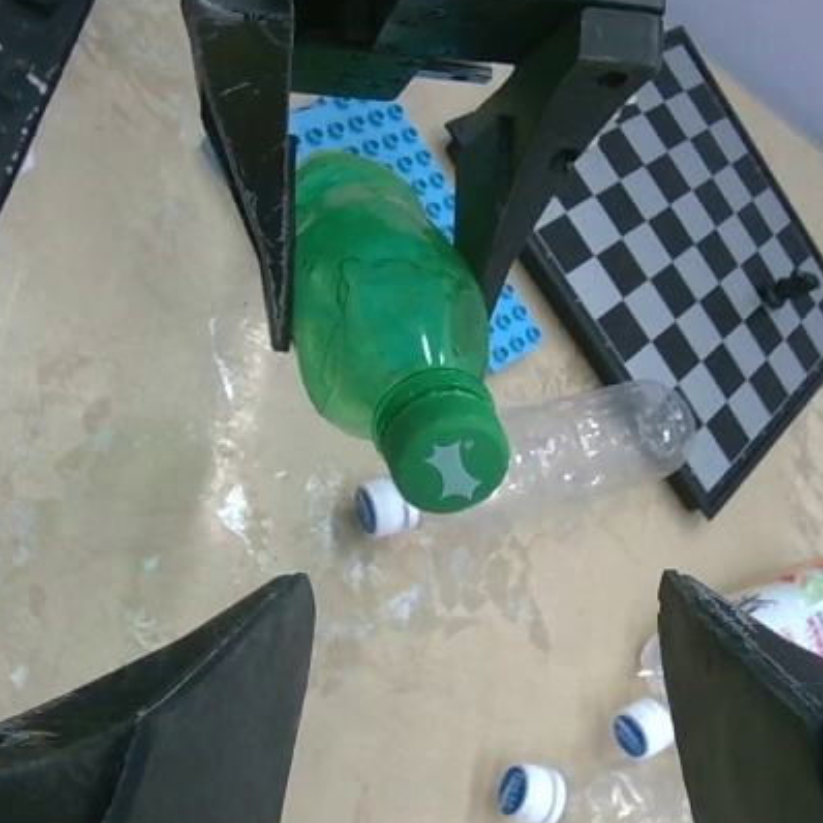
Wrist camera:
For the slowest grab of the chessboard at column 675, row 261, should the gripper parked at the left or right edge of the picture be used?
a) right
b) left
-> b
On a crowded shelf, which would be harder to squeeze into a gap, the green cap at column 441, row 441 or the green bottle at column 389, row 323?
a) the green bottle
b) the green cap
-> a
